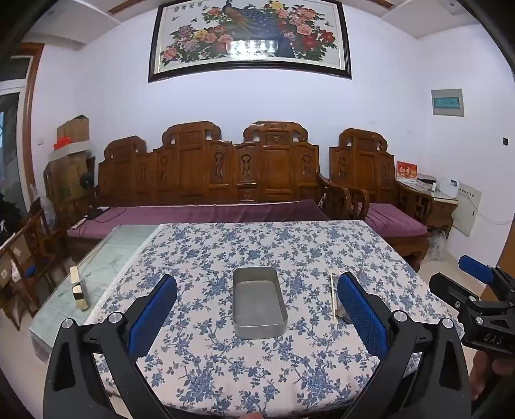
### Does the grey metal tray surpass 300mm in width?
no

### Which of the two, the pale chopstick or the purple cushion seen at (387, 220), is further from the camera? Use a full sentence.
In terms of distance to the camera, between the pale chopstick and the purple cushion seen at (387, 220) the larger belongs to the purple cushion.

### How much distance separates the camera from the grey metal tray? Use a full sentence.
From the viewpoint of this photo, the grey metal tray is 460mm away.

